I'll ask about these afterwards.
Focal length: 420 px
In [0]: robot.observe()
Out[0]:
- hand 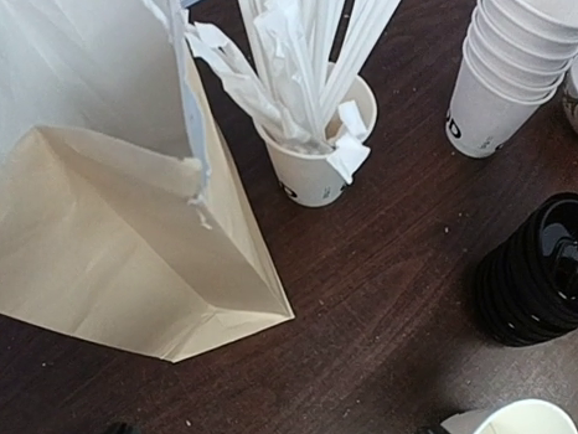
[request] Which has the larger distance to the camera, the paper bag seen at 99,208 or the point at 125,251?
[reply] The point at 125,251 is more distant.
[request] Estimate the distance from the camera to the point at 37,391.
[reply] Looks like 319 mm.
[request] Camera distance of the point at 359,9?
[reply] It's roughly 249 mm from the lens.
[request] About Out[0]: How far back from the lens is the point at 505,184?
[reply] The depth is 380 mm.
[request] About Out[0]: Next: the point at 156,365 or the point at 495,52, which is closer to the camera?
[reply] The point at 495,52, it seems.
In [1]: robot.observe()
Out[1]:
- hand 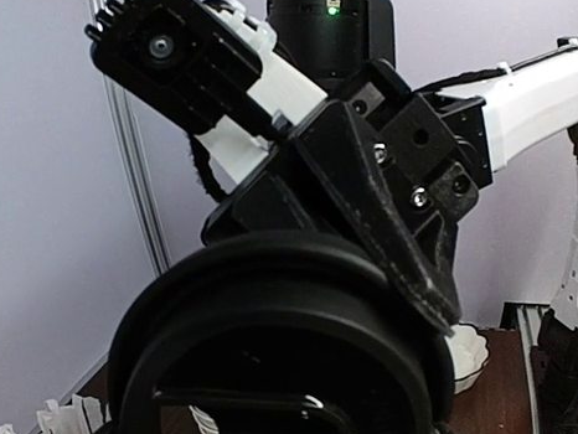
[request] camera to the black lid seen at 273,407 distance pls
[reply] Looks like 78 mm.
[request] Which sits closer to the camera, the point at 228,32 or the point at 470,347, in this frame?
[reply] The point at 228,32 is closer to the camera.
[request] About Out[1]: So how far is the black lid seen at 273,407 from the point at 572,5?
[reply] I get 703 mm.
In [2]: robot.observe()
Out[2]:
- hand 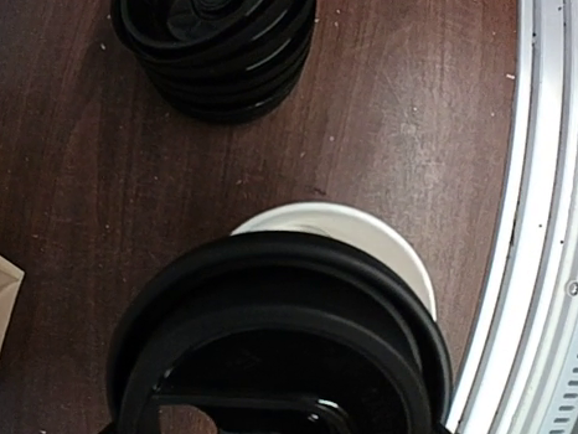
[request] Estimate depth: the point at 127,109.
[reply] 241 mm or so.
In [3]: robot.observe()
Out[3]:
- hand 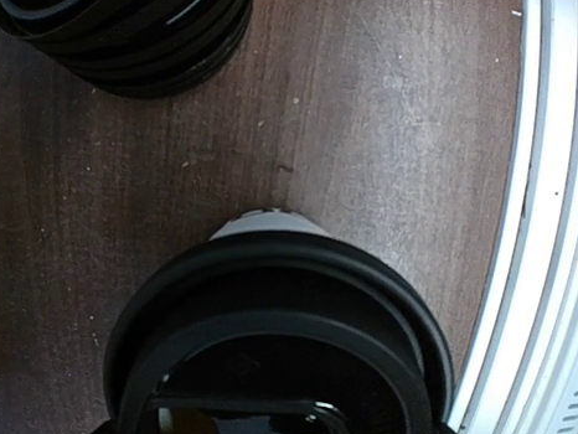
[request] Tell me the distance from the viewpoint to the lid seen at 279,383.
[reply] Estimated at 79 mm.
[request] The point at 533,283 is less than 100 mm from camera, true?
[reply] no
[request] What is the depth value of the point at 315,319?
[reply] I'd say 73 mm.
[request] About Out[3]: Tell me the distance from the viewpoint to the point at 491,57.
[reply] Around 193 mm.
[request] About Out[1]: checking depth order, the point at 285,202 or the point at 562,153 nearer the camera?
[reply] Closer: the point at 285,202
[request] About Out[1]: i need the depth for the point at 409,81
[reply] The camera is 615 mm from the point at 409,81.
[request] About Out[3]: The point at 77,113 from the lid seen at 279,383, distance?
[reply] approx 174 mm
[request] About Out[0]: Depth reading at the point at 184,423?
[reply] 308 mm, roughly.
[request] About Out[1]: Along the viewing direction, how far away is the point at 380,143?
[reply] The camera is 138 mm from the point at 380,143.
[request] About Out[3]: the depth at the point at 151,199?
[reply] Close to 198 mm.
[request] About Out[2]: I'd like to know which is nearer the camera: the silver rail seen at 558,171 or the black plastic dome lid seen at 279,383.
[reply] The black plastic dome lid sits closer.
